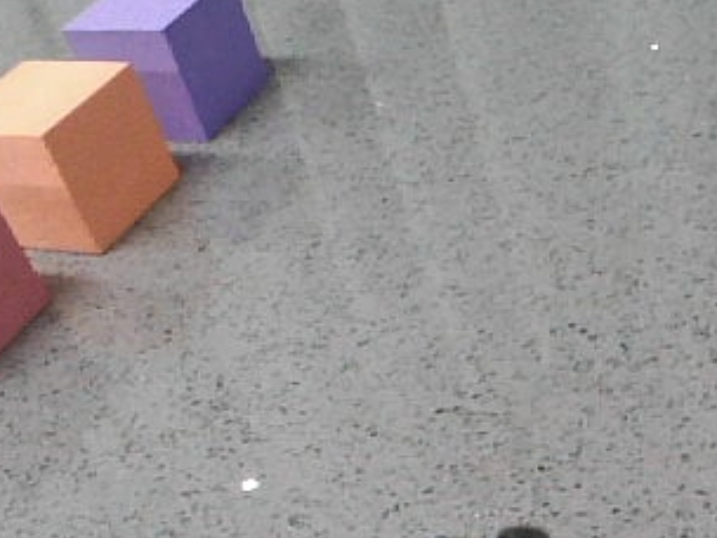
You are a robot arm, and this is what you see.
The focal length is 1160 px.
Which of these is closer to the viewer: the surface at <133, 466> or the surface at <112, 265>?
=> The surface at <133, 466>.
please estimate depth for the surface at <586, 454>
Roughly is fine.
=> 14 inches.
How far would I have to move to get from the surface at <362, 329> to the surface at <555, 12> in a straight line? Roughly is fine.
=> 10 inches.
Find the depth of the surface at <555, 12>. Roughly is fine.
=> 23 inches.
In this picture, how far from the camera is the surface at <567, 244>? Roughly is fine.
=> 17 inches.
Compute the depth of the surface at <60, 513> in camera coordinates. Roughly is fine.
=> 15 inches.
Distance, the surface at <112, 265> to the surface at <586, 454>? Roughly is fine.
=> 10 inches.
